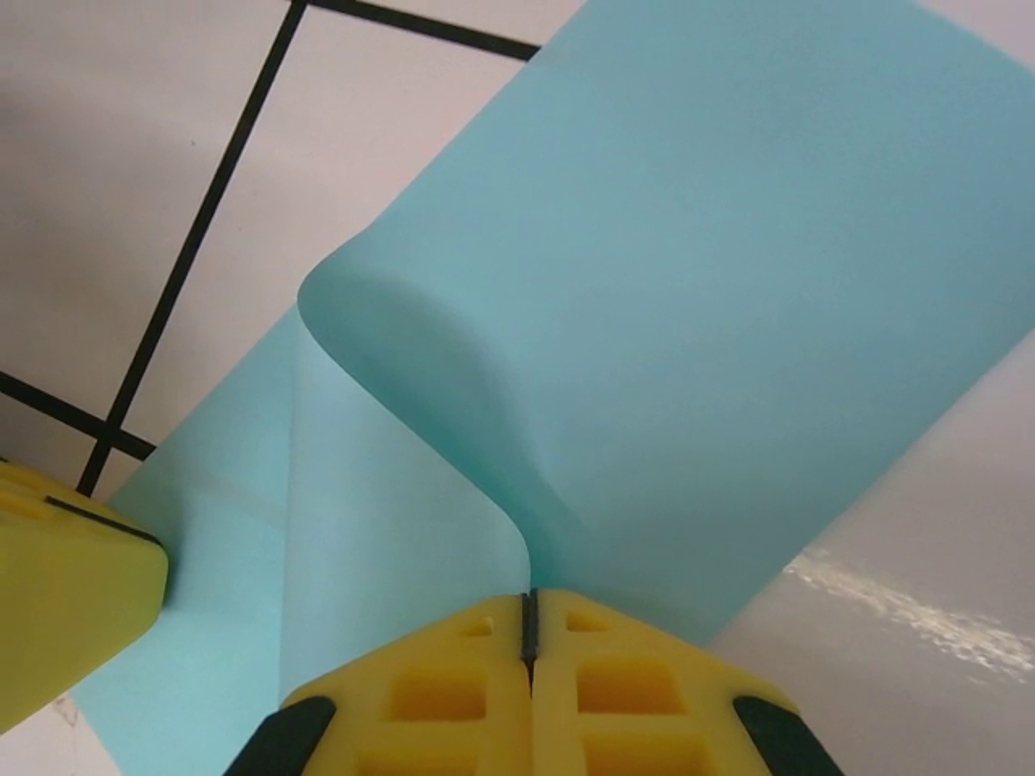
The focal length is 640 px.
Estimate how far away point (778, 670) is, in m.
0.10
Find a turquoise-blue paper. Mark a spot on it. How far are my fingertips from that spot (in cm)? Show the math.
Where the fingertips would meet: at (531, 630), depth: about 9.3 cm
Turquoise-blue paper: at (717, 257), depth: about 11.0 cm
Forward = object depth - fingertip depth = 11.0 - 9.3 = 1.7 cm
Right of the fingertips: about 3.3 cm
Down from the fingertips: about -5.8 cm
Total distance = sqrt(forward^2 + right^2 + down^2) = sqrt(1.7^2 + 3.3^2 + (-5.8)^2) = 6.9 cm
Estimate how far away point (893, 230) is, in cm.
10.5
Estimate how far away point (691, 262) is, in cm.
11.1
